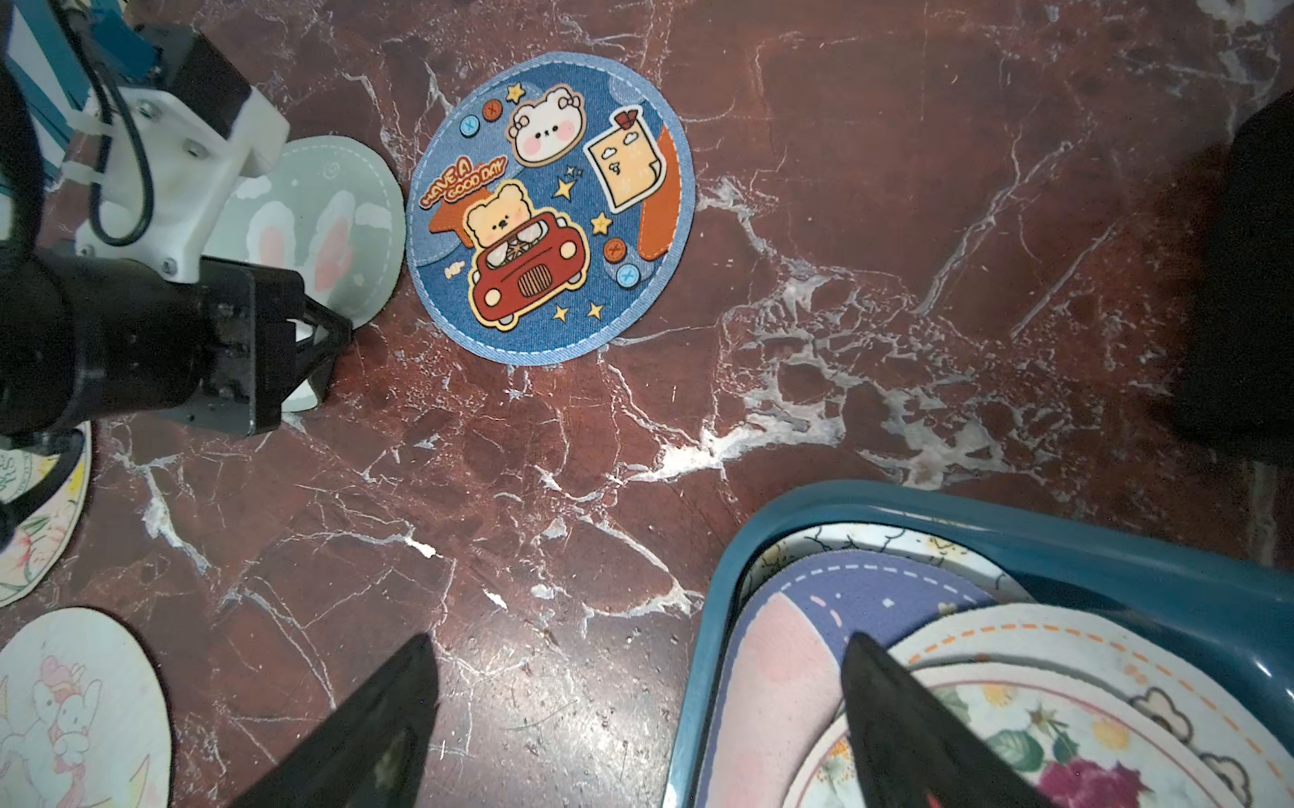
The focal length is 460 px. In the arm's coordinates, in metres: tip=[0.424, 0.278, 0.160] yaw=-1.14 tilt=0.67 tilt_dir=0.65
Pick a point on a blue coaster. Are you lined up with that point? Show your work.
Blue coaster: at (555, 180)
Where the gripper would land if lowered straight down: (684, 559)
Offset right in the image ≈ -0.075 m
Offset up in the image ≈ 0.202 m
Image right, in the arm's axes = (cos(yaw), sin(yaw)) = (cos(-1.14), sin(-1.14)) = (0.418, -0.909)
Image up, in the arm's axes = (-sin(yaw), cos(yaw)) = (0.909, 0.418)
Move = offset right * image right + offset up * image up = -0.075 * (0.418, -0.909) + 0.202 * (0.909, 0.418) = (0.152, 0.153) m
Target = tip + move = (0.424, 0.278) + (0.152, 0.153) = (0.576, 0.431) m
Distance to move = sqrt(0.152^2 + 0.153^2) = 0.216 m
Lined up (within 0.02 m)? 0.216 >= 0.02, so no
